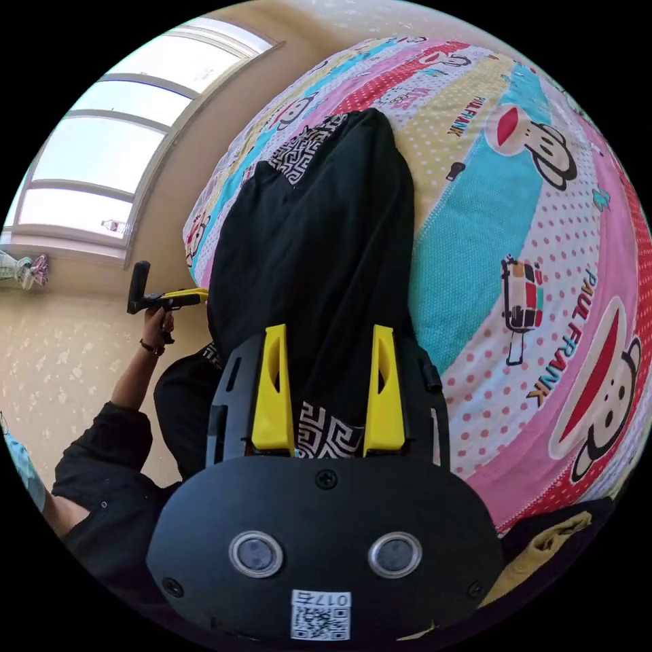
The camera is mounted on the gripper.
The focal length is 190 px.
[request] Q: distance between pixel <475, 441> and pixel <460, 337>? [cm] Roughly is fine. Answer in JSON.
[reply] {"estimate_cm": 11}
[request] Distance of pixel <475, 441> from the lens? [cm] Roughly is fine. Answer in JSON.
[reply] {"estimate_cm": 13}
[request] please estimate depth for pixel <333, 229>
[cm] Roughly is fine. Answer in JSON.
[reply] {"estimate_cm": 21}
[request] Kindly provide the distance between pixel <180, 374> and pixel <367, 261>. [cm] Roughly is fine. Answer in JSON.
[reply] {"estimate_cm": 48}
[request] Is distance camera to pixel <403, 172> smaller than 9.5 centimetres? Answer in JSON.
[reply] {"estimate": false}
